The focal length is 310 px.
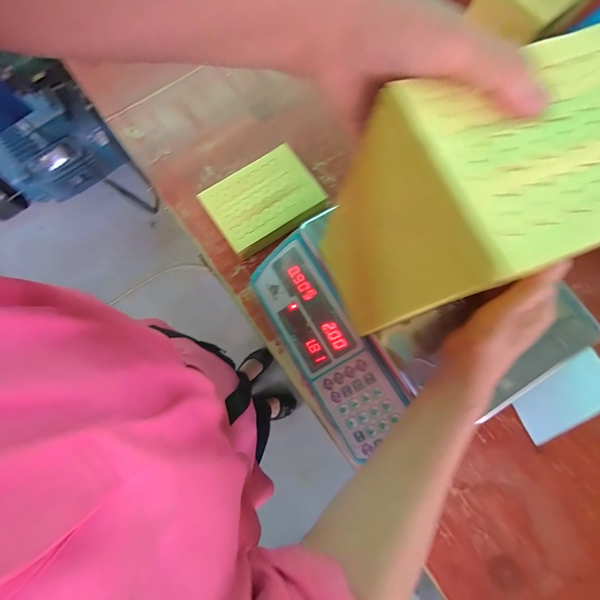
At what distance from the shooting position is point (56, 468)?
148 millimetres

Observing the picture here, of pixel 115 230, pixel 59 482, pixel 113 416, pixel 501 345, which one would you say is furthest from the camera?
pixel 115 230

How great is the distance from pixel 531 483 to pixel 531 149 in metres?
0.447

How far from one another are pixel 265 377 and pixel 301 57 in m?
1.185

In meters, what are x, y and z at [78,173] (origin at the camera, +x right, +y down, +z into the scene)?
(-0.805, -0.462, 1.128)

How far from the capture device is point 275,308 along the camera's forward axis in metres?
0.423

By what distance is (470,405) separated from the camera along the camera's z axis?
0.848ft

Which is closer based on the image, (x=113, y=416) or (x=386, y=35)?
(x=386, y=35)

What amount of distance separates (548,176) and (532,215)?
2.6 cm

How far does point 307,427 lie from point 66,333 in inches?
43.99

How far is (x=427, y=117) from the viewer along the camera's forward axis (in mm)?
160

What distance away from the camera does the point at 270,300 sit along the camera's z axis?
0.425 metres

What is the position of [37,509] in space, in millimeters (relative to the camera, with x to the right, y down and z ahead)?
(-113, 90, 134)

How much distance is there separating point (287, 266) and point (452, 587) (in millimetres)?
457

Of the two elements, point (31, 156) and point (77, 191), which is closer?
point (31, 156)

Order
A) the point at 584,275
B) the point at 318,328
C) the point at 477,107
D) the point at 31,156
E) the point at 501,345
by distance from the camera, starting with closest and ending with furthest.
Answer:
the point at 477,107 → the point at 501,345 → the point at 318,328 → the point at 584,275 → the point at 31,156

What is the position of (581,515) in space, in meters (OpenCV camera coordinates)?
(0.366, 0.281, 0.403)

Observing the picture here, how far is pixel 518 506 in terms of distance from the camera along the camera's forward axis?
1.331ft

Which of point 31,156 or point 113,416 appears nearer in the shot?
point 113,416

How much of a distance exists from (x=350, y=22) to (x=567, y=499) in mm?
581

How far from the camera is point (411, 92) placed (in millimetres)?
160

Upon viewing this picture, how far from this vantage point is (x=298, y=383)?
17.06 inches

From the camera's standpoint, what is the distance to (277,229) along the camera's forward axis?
0.457 meters
